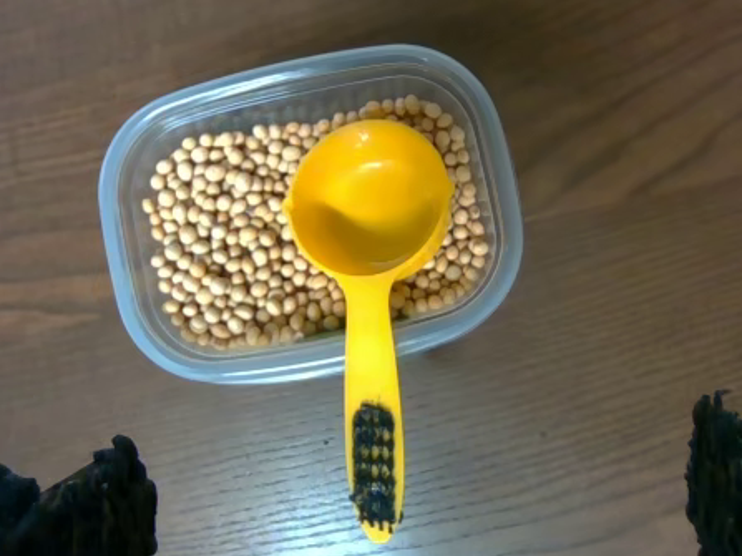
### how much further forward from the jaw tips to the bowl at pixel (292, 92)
15.7 centimeters

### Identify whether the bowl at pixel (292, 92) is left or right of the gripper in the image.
Left

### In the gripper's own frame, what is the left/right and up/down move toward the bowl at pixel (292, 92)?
4.4 centimeters left / 5.1 centimeters up

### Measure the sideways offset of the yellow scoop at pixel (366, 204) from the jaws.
1.5 centimeters left

